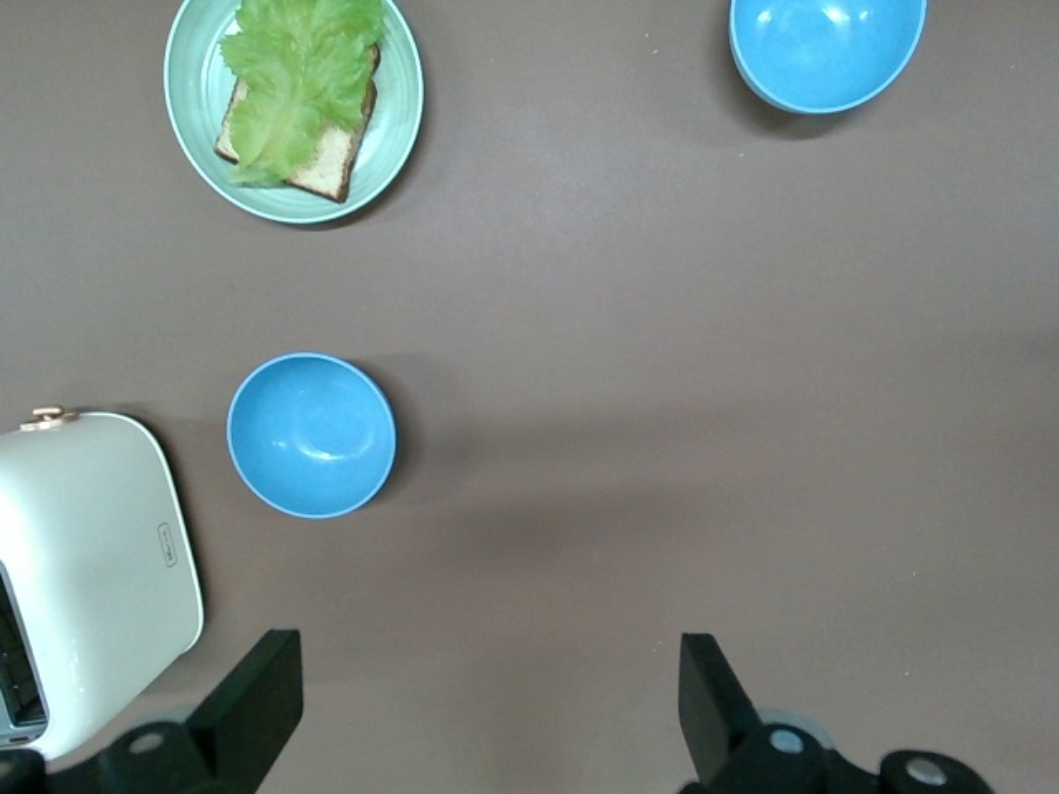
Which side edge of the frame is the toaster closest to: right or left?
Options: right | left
left

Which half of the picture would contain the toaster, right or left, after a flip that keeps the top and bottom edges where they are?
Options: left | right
right

